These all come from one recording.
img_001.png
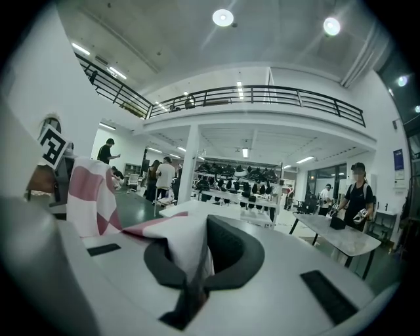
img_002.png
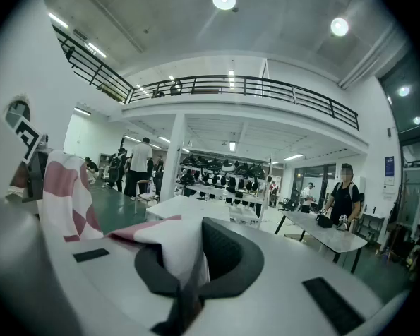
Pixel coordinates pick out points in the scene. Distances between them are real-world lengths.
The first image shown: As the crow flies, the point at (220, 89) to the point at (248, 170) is 2.50m.
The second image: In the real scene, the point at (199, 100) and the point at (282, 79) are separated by 2.46m, point to point.
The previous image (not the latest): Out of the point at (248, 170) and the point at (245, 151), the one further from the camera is the point at (245, 151).
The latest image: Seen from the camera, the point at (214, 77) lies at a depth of 2.47m.
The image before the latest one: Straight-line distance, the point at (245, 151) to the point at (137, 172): 5.16m.
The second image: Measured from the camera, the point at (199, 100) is 2.10m away.
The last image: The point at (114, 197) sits 2.18m from the camera.
